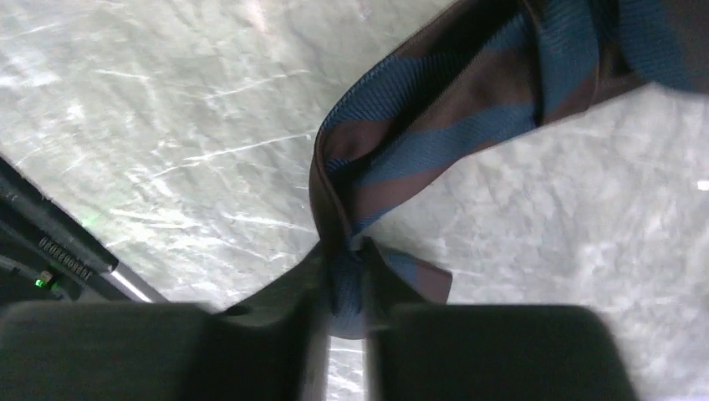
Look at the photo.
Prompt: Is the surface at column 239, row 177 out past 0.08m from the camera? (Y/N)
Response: Y

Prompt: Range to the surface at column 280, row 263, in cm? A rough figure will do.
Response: The surface at column 280, row 263 sits about 19cm away.

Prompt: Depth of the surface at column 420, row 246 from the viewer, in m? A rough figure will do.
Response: Estimated at 0.18m.

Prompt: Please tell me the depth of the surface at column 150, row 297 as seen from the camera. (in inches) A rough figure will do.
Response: I'd estimate 9in.

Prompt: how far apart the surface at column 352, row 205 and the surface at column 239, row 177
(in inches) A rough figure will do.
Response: It comes to 2in.

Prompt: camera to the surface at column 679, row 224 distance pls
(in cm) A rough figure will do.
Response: 16cm, roughly.

